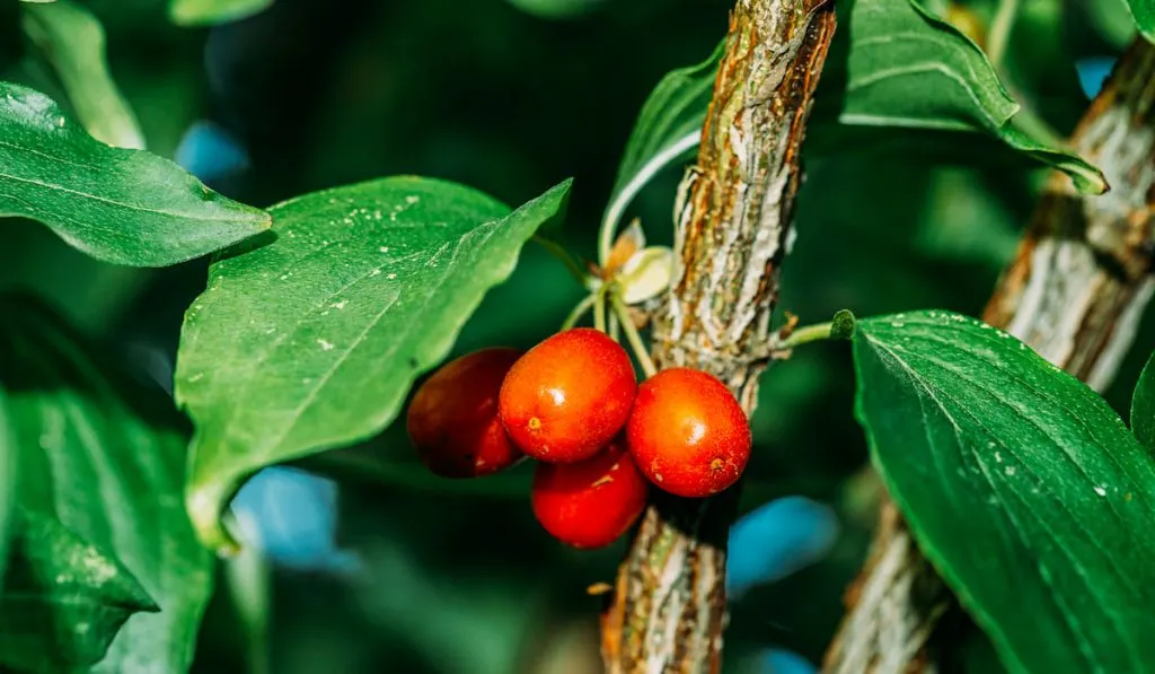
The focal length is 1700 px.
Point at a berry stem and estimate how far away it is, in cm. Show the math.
Pixel: (633, 335)
Opposite edges: (611, 292), (652, 376)
Apparent size = sqrt((652 - 611)**2 + (376 - 292)**2) = 93 px
True size ~ 1.0 cm
Distance = focal length * true size / apparent size = 1700 * 1.0 / 93 = 18.3 cm
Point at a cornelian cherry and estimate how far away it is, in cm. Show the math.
Pixel: (569, 395)
Opposite edges: (517, 443), (622, 348)
Apparent size = sqrt((622 - 517)**2 + (443 - 348)**2) = 142 px
True size ~ 1.4 cm
Distance = focal length * true size / apparent size = 1700 * 1.4 / 142 = 16.8 cm
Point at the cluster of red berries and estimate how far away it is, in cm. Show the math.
Pixel: (581, 429)
Opposite edges: (411, 408), (748, 452)
Apparent size = sqrt((748 - 411)**2 + (452 - 408)**2) = 340 px
True size ~ 3.5 cm
Distance = focal length * true size / apparent size = 1700 * 3.5 / 340 = 17.5 cm
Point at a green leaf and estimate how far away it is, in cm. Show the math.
Pixel: (335, 323)
Opposite edges: (190, 486), (567, 181)
Apparent size = sqrt((567 - 190)**2 + (486 - 181)**2) = 485 px
True size ~ 4.6 cm
Distance = focal length * true size / apparent size = 1700 * 4.6 / 485 = 16.1 cm
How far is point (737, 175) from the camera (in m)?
0.18
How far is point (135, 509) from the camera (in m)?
0.23
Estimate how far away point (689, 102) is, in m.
0.19
